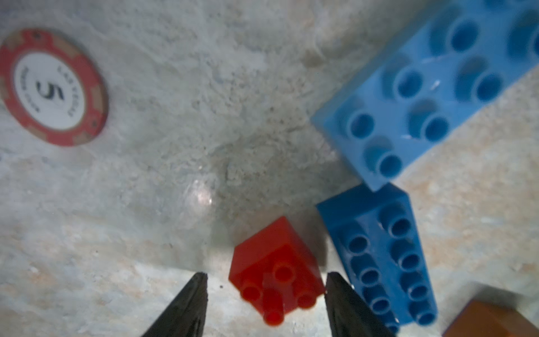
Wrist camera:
- Is the list [the light blue oblong brick at column 423, row 96, the red-and-white poker chip at column 54, row 87] already sorted by image x from smallest to largest, with x growing rightward?
= no
- If the photo is flipped horizontally, on which side of the red-and-white poker chip at column 54, row 87 would the light blue oblong brick at column 423, row 96 appear: right or left?
= left
- After a horizontal flip of this photo, the gripper would be on which side of the dark blue oblong brick at column 384, row 262: left or right?
= right
- Starting at the dark blue oblong brick at column 384, row 262 in the picture, which horizontal direction leads away from the small red brick at column 271, row 262, left or right?
= right
- If objects were handed over in order from the top of the image to the bottom, which of the light blue oblong brick at column 423, row 96 or the small red brick at column 271, row 262 would be handed over last?
= the small red brick
